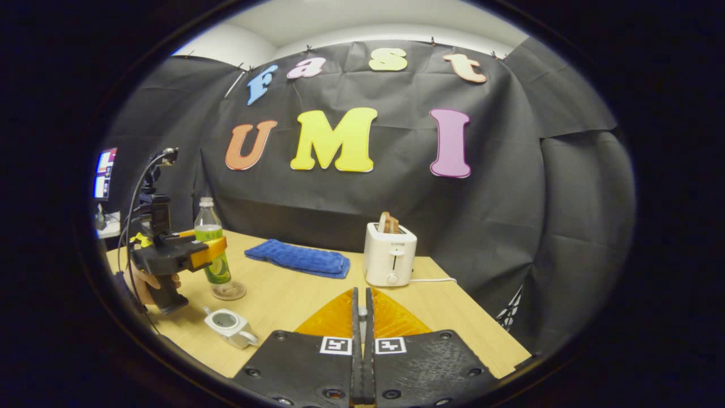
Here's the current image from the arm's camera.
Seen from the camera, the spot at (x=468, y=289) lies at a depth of 22.2 inches.
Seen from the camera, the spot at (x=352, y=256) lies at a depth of 26.3 inches.
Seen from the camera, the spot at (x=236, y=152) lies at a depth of 30.3 inches.
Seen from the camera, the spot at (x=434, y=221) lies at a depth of 25.1 inches.
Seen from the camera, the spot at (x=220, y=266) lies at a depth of 10.6 inches.
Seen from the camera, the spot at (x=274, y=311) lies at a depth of 11.3 inches.
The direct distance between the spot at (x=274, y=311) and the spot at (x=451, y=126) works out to 32.7 inches.
